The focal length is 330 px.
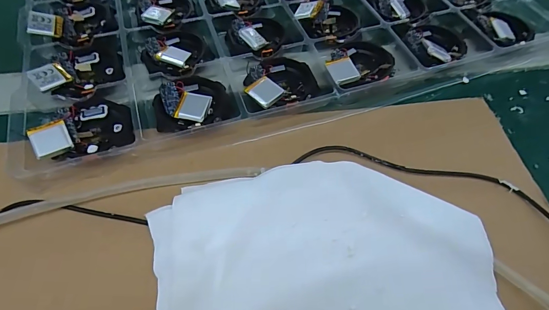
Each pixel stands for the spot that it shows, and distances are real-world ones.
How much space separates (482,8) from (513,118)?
0.404ft

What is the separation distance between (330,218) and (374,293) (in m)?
0.047

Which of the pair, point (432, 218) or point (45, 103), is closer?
point (432, 218)

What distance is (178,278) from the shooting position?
0.176 metres

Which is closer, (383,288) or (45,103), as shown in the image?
(383,288)

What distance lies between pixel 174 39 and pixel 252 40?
0.223 ft

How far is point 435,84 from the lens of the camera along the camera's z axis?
27.1 cm

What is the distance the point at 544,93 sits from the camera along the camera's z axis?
267 mm

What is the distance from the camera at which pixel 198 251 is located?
0.184m

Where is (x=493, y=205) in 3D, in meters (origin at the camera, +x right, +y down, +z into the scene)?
(0.142, 0.033, 0.211)

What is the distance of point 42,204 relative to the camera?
0.198 m

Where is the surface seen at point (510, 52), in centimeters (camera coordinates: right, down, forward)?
(20.2, -8.7, 27.9)

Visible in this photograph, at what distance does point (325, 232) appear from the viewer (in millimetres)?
194

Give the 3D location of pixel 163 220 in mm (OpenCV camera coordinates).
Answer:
(-66, 39, 192)

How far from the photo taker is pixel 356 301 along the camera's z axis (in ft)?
0.583

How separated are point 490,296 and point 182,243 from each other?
172 mm

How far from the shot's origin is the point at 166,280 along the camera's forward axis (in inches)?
6.94

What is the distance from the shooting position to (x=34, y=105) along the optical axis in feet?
0.765

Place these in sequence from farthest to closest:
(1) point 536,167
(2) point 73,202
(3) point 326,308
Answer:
1. (1) point 536,167
2. (2) point 73,202
3. (3) point 326,308

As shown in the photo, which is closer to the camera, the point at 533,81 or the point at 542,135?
the point at 542,135

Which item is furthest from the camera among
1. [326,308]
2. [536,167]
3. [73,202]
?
[536,167]

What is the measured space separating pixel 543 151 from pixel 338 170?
16.1 cm

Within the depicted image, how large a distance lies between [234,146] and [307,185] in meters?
0.064
